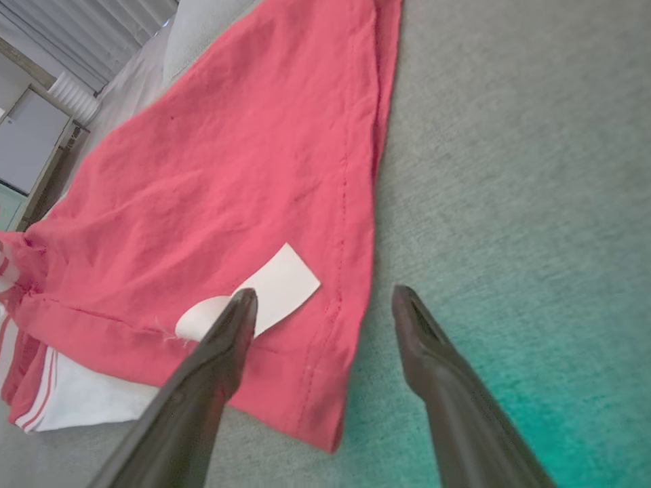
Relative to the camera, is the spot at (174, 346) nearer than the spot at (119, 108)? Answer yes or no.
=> Yes.
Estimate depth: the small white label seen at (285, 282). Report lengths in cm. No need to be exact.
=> I'd estimate 13 centimetres.
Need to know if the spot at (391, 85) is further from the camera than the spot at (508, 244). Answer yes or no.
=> Yes.
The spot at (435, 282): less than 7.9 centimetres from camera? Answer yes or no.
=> No.
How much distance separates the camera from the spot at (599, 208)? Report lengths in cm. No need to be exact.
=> 9 centimetres, roughly.
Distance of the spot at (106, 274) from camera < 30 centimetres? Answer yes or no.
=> Yes.
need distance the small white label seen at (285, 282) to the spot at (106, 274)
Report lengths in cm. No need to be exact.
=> About 12 centimetres apart.
